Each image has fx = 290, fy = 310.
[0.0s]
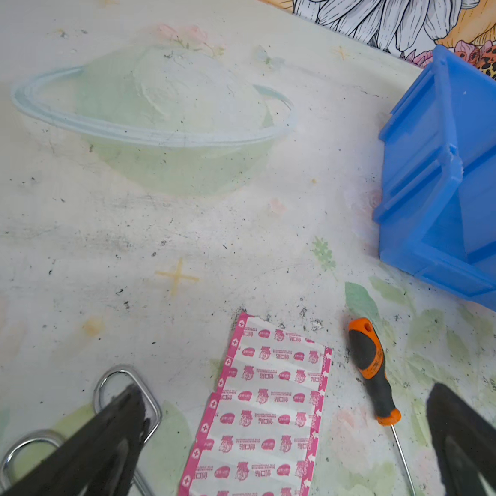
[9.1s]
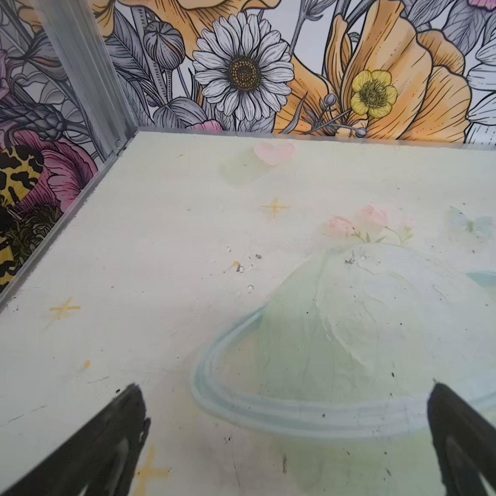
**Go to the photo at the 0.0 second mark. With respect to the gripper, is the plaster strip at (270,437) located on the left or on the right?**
Left.

